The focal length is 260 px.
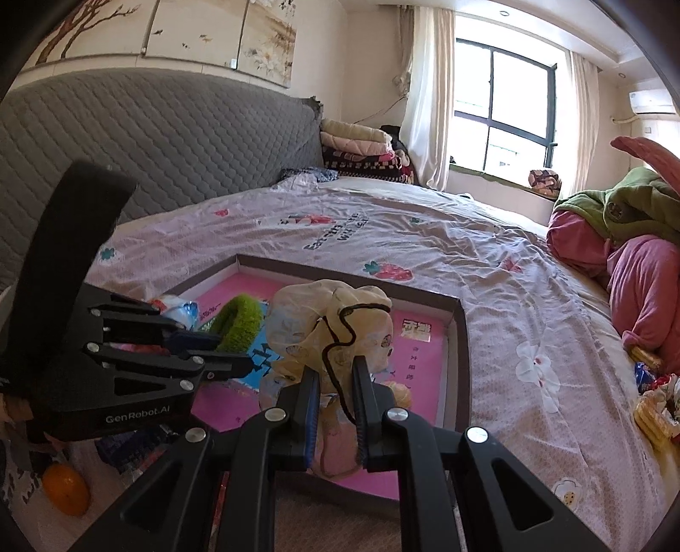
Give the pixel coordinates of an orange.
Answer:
(66, 488)

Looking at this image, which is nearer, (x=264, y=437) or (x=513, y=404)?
(x=264, y=437)

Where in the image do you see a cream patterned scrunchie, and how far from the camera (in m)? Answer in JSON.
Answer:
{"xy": [327, 323], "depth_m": 0.121}

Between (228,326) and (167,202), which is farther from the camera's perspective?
(167,202)

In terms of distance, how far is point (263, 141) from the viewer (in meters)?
1.096

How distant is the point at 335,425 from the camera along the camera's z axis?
0.107 metres

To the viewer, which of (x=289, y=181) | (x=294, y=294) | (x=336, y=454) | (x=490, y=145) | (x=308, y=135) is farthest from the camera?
(x=490, y=145)

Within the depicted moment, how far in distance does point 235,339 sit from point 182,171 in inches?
34.26

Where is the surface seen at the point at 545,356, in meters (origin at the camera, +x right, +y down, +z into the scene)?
(0.249, 0.071, 0.233)

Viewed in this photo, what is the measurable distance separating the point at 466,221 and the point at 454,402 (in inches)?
27.04

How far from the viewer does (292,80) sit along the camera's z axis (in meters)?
1.431

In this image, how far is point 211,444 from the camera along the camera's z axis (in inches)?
2.48

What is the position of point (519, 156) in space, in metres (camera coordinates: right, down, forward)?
(2.332, -1.805, 2.386)

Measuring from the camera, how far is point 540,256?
0.487 metres

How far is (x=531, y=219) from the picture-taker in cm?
217.7

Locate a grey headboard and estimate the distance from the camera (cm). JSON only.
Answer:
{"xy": [149, 140], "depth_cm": 56.0}

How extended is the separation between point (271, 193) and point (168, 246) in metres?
0.466

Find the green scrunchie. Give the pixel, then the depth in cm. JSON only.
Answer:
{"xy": [240, 321], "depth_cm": 18.4}

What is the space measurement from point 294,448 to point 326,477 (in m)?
0.054

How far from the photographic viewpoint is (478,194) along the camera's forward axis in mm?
2324

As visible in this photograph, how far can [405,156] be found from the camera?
76.47 inches
